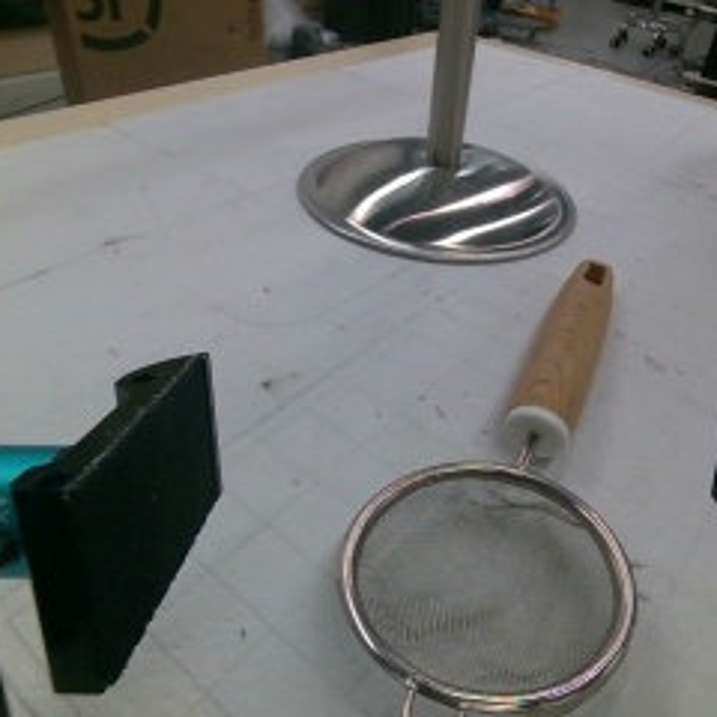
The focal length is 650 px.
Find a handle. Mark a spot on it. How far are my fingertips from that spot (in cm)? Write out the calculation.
Where the fingertips would meet: pixel (462, 395), depth ≈ 11.2 cm
Handle: pixel (554, 380), depth ≈ 20.6 cm
Ahead = object depth - fingertip depth = 20.6 - 11.2 = 9.4 cm
Right of the fingertips ≈ 3.8 cm
Down from the fingertips ≈ 0.1 cm
Straight-line distance = sqrt(ahead^2 + right^2 + down^2) = sqrt(9.4^2 + 3.8^2 + 0.1^2) = 10.1 cm
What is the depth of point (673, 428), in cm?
22.4
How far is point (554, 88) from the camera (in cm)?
54.7
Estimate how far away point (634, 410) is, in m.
0.23
